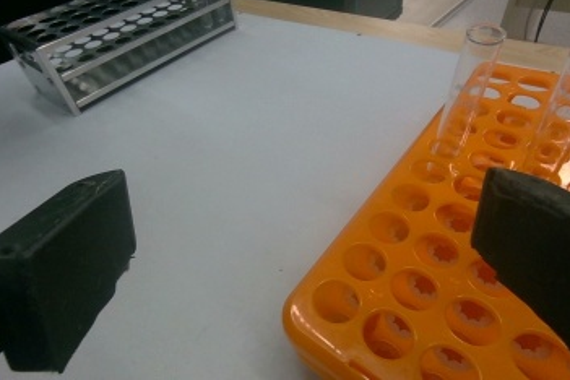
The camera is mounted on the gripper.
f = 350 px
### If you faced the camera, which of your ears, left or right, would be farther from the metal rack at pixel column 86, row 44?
left

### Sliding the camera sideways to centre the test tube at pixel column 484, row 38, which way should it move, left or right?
right

